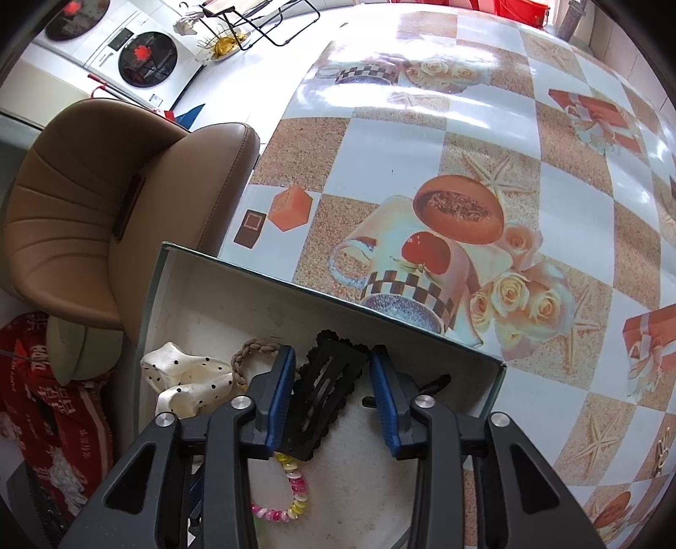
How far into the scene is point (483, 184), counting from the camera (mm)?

121 mm.

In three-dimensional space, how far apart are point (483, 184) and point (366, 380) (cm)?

Roughly 12.7 cm.

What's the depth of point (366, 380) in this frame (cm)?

It's 12.7 cm away.

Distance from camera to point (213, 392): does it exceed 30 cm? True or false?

false

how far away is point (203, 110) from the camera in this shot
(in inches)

45.5 in, roughly.

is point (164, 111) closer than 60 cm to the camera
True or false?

false

